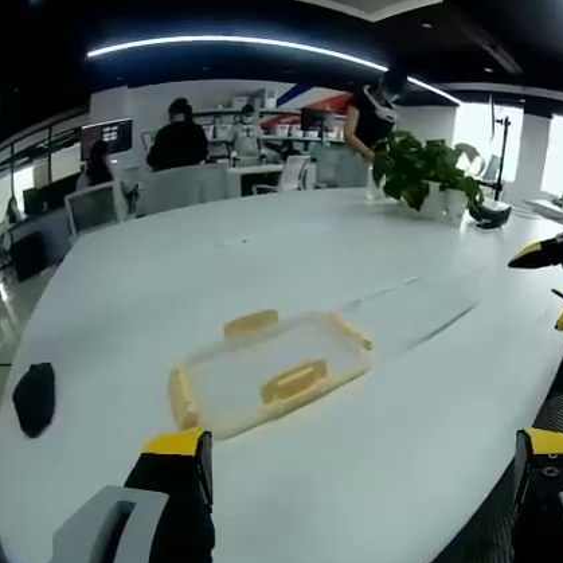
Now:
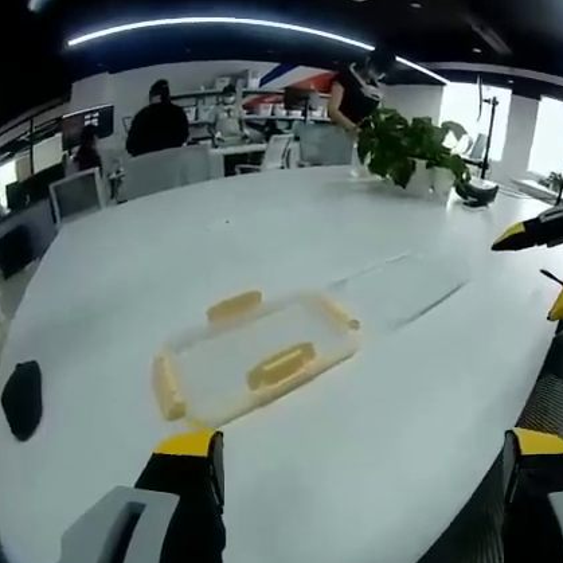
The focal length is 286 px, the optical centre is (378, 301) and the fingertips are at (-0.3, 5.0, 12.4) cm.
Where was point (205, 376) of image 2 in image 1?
[219, 389]
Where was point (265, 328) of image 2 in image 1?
[280, 345]
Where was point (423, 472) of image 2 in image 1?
[433, 485]
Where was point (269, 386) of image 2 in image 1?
[282, 400]
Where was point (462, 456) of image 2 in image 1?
[472, 470]
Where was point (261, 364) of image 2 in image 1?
[275, 379]
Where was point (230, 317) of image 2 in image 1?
[246, 334]
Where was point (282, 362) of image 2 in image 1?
[295, 377]
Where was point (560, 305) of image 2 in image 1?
out of view
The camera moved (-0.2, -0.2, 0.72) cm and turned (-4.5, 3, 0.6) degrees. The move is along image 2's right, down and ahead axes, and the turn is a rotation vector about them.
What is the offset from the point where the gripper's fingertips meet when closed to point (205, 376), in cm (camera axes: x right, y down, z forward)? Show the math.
In image 1: (219, 389)
Lens distortion: too large to triangulate
Estimated depth: about 20.9 cm
Right of the camera: about -15.2 cm
Down from the camera: about 6.6 cm
Offset = (right, down, depth) - fingertips = (-15.2, 6.6, 20.9) - (-0.3, 5.0, 12.4) = (-14.9, 1.6, 8.5) cm
Between the fingers? no
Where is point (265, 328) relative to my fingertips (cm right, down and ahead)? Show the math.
In image 1: (280, 345)
Lens distortion: small
With the camera's turn undone = (280, 345) rotated by (4.5, -3, -0.6) degrees = (264, 324)
Parallax in y = 324 - 328 = -4 px, too small to triangulate
Estimated depth: about 27.4 cm
Right of the camera: about -11.6 cm
Down from the camera: about 2.8 cm
Offset = (right, down, depth) - fingertips = (-11.6, 2.8, 27.4) - (-0.3, 5.0, 12.4) = (-11.3, -2.2, 15.0) cm
Between the fingers? no
